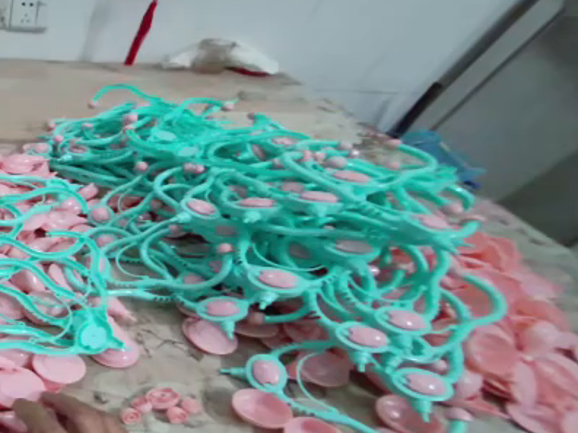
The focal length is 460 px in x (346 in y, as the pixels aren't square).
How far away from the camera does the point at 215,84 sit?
1.19 m

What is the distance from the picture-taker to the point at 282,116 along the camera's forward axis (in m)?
1.12

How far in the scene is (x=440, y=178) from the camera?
609 mm

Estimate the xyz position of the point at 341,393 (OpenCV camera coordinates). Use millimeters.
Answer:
(46, 209, 493)

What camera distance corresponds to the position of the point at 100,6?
101.5 centimetres

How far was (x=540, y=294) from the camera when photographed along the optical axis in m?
0.76

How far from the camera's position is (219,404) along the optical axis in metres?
0.42

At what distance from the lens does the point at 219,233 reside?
492 millimetres

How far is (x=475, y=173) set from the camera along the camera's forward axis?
68.42 inches

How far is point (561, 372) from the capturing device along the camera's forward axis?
637 millimetres

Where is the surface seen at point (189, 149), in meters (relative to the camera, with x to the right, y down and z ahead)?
(-0.100, -0.107, 0.580)

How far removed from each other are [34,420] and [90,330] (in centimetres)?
12.4

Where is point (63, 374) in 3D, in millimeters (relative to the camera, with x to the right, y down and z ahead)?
(-156, 172, 345)
